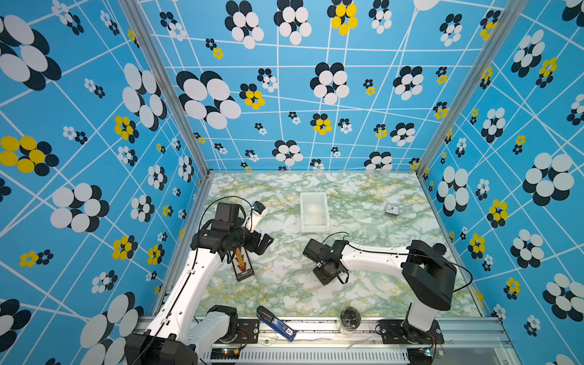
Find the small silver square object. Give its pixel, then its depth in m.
(392, 209), 1.042 m
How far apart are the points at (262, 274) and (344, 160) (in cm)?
72.0
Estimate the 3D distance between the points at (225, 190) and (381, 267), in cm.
86.0
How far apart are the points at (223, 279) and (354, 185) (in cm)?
75.6
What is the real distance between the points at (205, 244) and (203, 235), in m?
0.027
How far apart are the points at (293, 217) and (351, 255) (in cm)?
48.6
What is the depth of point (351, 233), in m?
0.990
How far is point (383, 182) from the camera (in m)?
1.175
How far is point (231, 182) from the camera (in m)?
1.185
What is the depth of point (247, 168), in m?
1.266
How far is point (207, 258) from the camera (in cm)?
49.6
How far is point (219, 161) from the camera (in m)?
1.222
